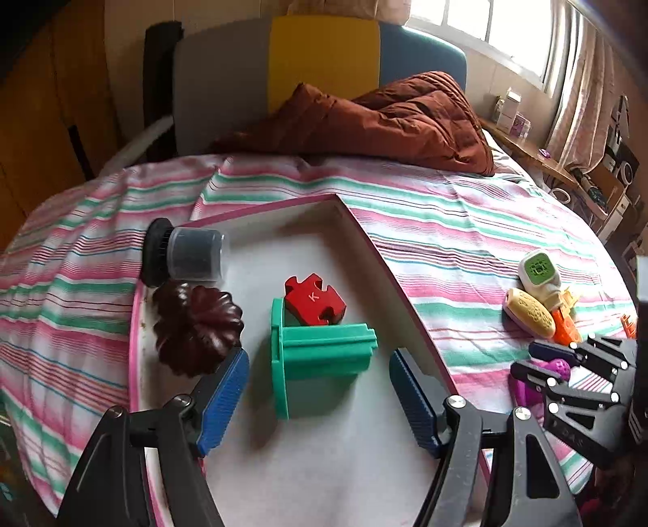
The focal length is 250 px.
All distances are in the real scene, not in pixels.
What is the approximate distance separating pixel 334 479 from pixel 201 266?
16.9cm

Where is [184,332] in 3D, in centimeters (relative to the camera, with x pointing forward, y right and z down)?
(12.7, -7.8, 2.8)

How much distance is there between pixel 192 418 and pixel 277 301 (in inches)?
3.76

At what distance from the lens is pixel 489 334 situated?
0.596 feet

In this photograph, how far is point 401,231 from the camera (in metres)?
0.251

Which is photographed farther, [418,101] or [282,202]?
[418,101]

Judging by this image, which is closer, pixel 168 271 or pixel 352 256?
pixel 168 271

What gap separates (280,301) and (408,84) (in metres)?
0.625

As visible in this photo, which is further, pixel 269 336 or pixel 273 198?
pixel 273 198

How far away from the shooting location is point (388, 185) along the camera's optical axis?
308 mm

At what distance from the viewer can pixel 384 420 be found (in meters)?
0.137

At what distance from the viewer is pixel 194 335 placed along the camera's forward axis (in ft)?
0.416

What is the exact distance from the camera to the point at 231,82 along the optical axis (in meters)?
0.604

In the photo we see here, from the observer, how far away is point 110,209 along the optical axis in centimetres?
27.0

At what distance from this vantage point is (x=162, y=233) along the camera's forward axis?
161mm

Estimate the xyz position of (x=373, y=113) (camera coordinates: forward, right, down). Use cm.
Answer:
(30.1, 8.0, -25.0)

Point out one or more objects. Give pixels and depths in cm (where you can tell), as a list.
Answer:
- pink-rimmed white tray (365, 239): 19.4 cm
- wooden shelf (538, 154)
- clear cap (186, 253)
- dark brown fluted mould (195, 328): 12.9 cm
- green plastic spool (320, 357): 12.9 cm
- brown quilt (385, 118): 30.9 cm

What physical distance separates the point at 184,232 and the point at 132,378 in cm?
11.2
